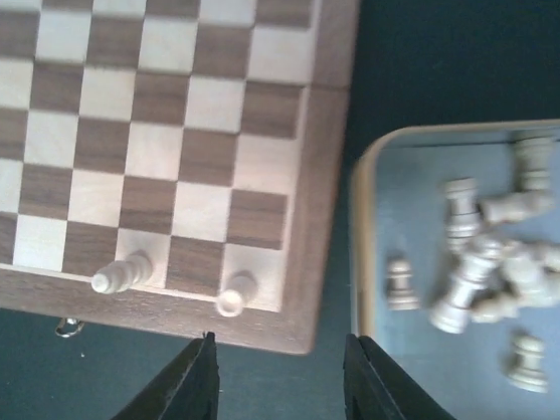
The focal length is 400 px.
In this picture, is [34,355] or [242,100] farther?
[34,355]

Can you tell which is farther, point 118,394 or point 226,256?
point 118,394

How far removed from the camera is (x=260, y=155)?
0.211 m

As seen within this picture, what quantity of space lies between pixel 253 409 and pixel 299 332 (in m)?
0.066

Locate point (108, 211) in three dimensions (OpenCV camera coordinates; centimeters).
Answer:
(-9.6, 0.1, 21.6)

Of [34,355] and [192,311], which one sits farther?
[34,355]

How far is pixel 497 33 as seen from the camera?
0.747ft

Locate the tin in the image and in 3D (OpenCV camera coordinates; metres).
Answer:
(360,229), at (0.039, 0.010, 0.193)

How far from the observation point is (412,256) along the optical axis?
0.740 feet

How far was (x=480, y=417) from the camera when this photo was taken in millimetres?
223

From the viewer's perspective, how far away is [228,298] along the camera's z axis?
18.0cm

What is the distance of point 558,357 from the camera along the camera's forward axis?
0.220 metres

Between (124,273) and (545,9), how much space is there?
27.0 centimetres

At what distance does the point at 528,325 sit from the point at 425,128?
0.135 metres

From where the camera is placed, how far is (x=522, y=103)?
0.226 m

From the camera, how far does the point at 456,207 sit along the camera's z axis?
0.705 feet

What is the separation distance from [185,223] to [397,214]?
11.9 cm

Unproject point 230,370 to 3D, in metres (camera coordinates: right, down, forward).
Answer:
(-0.030, 0.097, 0.235)
